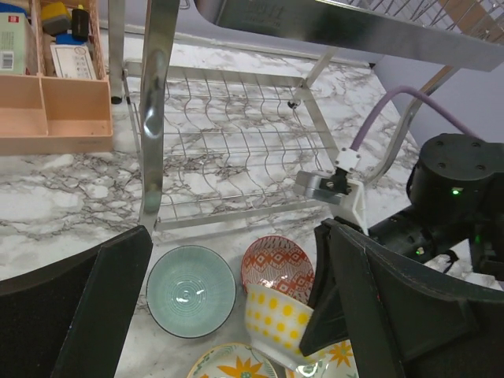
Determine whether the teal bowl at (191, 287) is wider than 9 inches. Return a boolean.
false
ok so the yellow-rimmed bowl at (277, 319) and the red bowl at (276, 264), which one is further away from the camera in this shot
The red bowl lies farther out.
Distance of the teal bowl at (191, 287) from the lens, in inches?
Looks like 16.9 inches.
